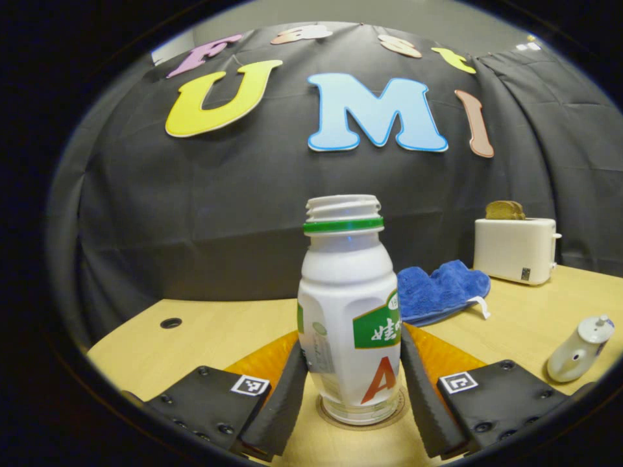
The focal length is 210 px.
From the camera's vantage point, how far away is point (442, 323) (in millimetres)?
271

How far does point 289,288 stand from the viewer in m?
0.481

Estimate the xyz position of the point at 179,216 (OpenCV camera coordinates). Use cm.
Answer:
(-34.4, -5.0, 45.4)

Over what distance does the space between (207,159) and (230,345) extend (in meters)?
0.460

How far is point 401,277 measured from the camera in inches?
16.81

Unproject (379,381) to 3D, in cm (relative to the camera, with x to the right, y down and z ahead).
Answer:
(3.3, 9.6, 8.4)

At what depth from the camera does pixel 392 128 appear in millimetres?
437

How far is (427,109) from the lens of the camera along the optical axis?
1.412 feet

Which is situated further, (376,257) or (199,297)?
(199,297)

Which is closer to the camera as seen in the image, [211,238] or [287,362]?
[287,362]

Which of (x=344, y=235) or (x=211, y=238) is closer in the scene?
(x=344, y=235)

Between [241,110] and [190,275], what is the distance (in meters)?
0.495

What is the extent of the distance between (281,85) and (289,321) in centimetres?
65.5

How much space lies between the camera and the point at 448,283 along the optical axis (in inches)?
13.40

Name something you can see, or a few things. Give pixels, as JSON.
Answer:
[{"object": "teapot", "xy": [574, 350]}, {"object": "round coaster", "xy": [399, 410]}, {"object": "white water bottle", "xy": [350, 305]}]

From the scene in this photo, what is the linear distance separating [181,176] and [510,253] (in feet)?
2.845

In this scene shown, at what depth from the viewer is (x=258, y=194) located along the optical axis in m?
0.450

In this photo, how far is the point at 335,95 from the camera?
1.405 ft
